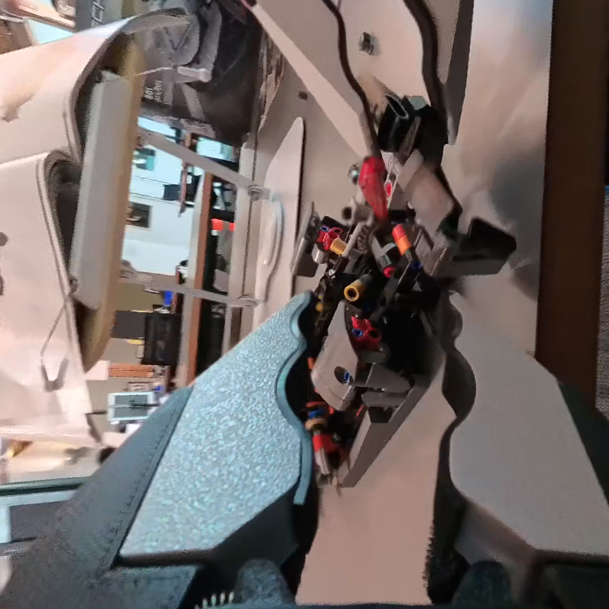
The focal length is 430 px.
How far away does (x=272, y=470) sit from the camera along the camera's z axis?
0.074 meters

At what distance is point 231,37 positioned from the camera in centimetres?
79.0

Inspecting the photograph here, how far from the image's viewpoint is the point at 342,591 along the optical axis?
24.7 cm

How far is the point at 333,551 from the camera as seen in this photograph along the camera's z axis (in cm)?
26.7

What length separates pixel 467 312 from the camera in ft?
0.369

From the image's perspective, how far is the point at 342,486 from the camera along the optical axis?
247 mm

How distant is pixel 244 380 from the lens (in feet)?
0.318

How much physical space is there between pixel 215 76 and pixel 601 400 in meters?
0.980

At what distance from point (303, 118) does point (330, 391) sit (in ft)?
1.174

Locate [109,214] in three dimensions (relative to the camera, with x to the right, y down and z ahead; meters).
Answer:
(-0.162, -0.074, 0.418)

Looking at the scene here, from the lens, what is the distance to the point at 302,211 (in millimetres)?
429

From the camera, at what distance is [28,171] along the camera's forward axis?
1.324ft

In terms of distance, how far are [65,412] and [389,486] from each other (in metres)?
0.309

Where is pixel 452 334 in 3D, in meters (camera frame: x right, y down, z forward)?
(0.040, 0.008, 0.108)

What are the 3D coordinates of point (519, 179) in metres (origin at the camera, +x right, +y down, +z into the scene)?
(0.080, -0.045, 0.151)
